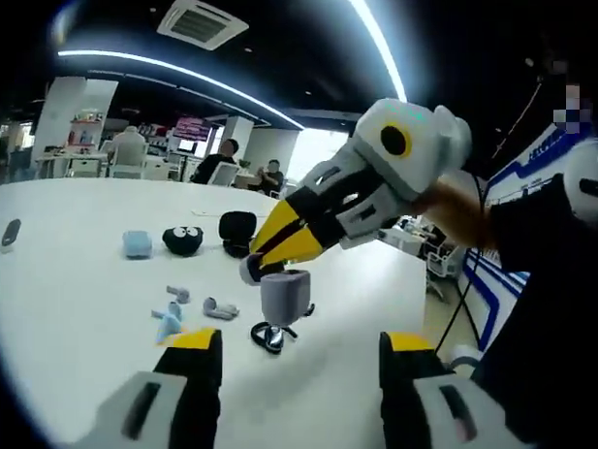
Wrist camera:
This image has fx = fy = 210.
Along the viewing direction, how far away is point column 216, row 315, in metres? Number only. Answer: 0.19
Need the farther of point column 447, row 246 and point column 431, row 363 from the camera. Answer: point column 447, row 246
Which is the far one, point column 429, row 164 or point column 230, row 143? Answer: point column 230, row 143
